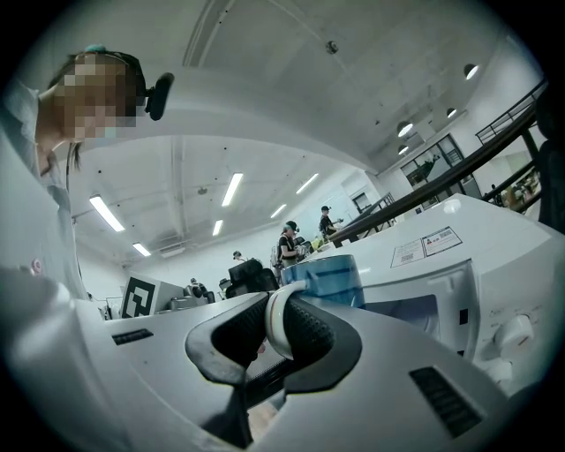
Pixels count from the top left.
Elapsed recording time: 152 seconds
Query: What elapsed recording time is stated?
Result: 152 seconds
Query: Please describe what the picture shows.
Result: A wide-angle view from a gripper shows its black-padded jaws at a blue container with a white handle, beside a white appliance, with a person wearing head-mounted gear at the upper left and other people in the background of a large, bright room.
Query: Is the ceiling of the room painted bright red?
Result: No, the ceiling is white or pale grey.
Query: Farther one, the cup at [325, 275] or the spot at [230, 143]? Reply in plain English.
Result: Of the two, the cup at [325, 275] and the spot at [230, 143], the farther is the spot at [230, 143].
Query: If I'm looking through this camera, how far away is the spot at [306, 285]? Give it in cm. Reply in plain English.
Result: The range from the camera to the spot at [306, 285] is 10 centimetres.
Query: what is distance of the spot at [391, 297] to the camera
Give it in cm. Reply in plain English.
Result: The distance from the camera to the spot at [391, 297] is 12 centimetres.
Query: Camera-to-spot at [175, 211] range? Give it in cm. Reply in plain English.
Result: Relative to the camera, the spot at [175, 211] sits at a depth of 312 centimetres.
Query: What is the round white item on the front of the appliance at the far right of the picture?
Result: A control knob.
